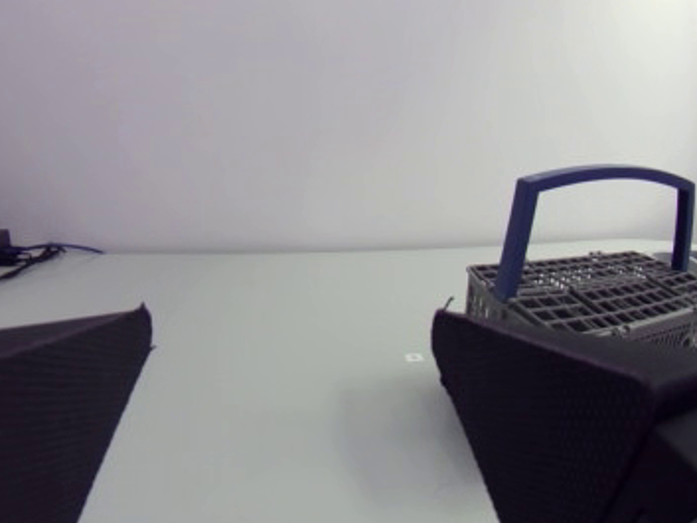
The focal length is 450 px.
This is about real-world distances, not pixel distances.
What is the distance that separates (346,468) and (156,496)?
13.8 centimetres

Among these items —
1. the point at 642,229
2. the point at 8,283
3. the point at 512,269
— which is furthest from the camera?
the point at 642,229

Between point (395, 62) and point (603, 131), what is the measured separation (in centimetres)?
49.9

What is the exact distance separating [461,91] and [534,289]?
547 mm

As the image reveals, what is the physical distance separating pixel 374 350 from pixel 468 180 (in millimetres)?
467

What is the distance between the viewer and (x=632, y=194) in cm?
90.5

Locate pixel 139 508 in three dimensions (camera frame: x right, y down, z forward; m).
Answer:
(-0.134, 0.174, 0.248)

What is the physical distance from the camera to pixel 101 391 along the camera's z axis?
7.5 centimetres

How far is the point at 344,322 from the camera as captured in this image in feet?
1.79

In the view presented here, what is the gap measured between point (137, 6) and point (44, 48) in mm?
200

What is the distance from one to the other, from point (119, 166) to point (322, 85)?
393 millimetres

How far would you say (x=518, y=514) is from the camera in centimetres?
7.3

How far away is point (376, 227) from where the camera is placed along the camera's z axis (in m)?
0.83

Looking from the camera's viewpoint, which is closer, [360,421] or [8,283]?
[360,421]

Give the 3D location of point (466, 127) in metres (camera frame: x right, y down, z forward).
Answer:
(0.227, -0.244, 0.791)

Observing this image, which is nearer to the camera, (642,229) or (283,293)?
(283,293)

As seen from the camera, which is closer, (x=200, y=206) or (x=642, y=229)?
(x=200, y=206)

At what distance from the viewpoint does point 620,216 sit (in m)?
0.92

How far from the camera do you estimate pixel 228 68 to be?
2.258 feet

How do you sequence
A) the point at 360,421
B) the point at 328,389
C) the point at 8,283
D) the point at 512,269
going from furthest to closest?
the point at 8,283 → the point at 328,389 → the point at 360,421 → the point at 512,269

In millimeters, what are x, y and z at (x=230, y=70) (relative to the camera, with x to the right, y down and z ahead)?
(-197, -324, 690)

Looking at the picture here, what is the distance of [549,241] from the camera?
897 mm

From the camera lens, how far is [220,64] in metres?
0.68
